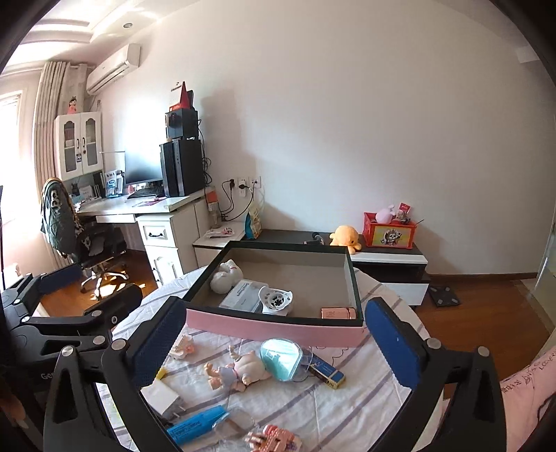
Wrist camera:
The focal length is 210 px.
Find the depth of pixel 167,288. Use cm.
Its depth is about 42.4 centimetres.
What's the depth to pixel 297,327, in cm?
Its depth is about 27.9 centimetres.
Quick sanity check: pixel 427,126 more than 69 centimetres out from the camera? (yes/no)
yes
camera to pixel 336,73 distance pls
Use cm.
Looks like 107.3 centimetres.
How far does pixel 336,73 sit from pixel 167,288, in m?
Estimated: 1.518 metres.
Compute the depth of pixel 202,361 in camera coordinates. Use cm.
I'd estimate 26.4 centimetres.
